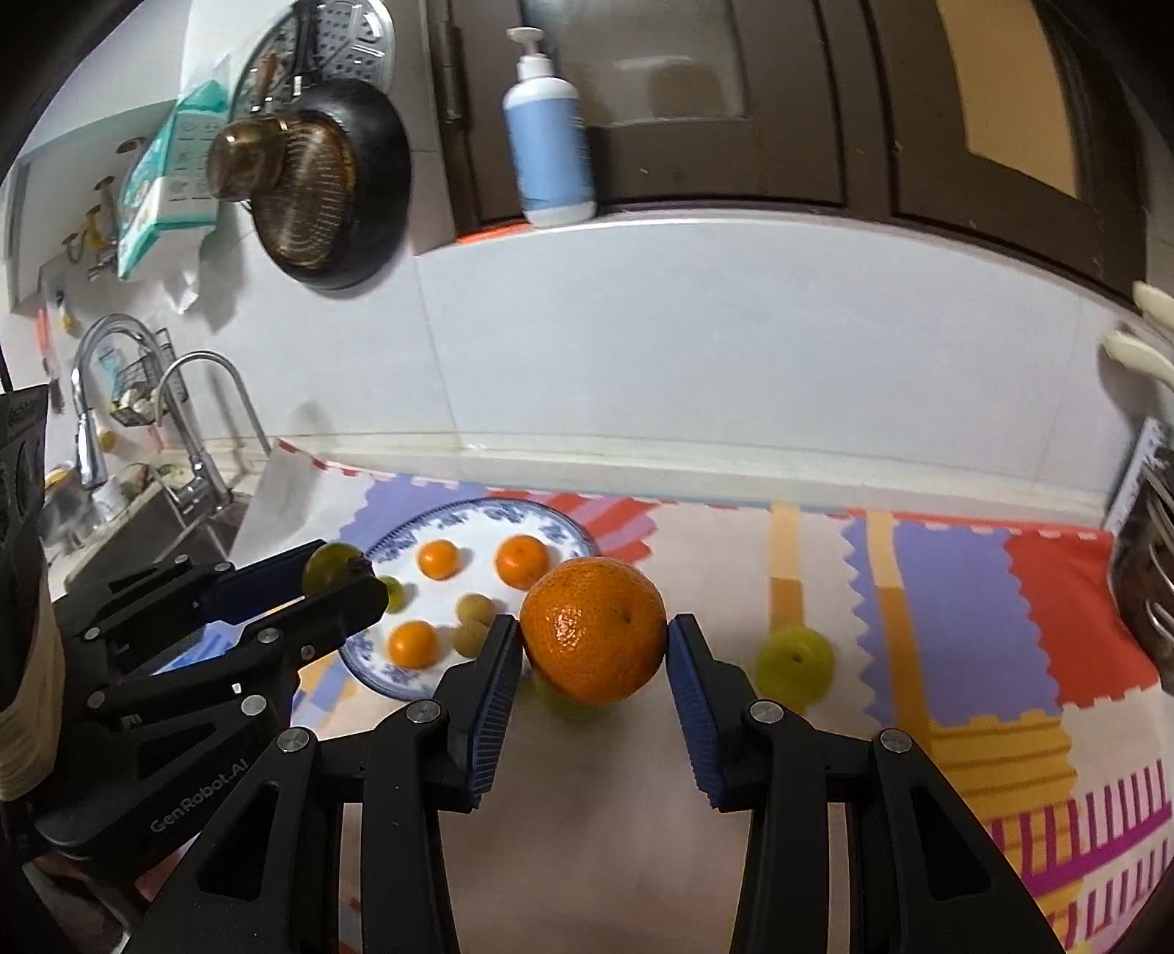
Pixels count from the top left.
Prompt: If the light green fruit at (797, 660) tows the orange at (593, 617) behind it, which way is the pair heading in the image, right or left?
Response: Right.

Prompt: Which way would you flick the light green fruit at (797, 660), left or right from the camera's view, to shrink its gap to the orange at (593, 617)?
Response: Left.

